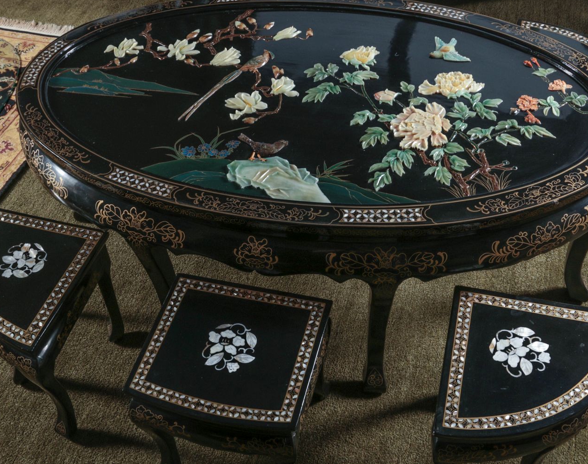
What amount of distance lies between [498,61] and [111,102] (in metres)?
1.05

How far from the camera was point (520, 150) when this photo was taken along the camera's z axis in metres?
1.36

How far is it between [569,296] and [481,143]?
2.47 feet

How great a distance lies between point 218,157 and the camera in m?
1.41

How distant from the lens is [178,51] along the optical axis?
1736mm

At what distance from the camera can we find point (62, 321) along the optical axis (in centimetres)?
143

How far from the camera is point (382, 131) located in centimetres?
144

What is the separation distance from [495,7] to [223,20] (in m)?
1.80

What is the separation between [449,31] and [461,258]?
0.82 m

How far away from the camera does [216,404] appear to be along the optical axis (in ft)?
3.97

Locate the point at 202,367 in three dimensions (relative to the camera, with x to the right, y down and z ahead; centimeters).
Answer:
(-20, 29, 127)

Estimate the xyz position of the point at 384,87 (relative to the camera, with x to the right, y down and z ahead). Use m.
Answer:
(0.24, -0.38, 1.56)

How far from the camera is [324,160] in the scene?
138 centimetres

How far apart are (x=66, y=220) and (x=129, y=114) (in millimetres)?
779

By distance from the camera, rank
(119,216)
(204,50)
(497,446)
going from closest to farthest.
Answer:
(497,446), (119,216), (204,50)

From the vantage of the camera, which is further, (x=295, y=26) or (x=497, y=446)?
(x=295, y=26)

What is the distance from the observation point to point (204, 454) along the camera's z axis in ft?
5.12

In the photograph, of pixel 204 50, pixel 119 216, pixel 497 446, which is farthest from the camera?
pixel 204 50

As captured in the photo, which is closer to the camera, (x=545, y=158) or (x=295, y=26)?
(x=545, y=158)

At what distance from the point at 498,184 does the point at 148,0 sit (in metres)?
2.58

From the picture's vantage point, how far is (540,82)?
1.55 m

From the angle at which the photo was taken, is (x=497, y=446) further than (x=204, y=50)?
No

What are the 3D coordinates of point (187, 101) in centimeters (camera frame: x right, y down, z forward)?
(-28, -34, 157)
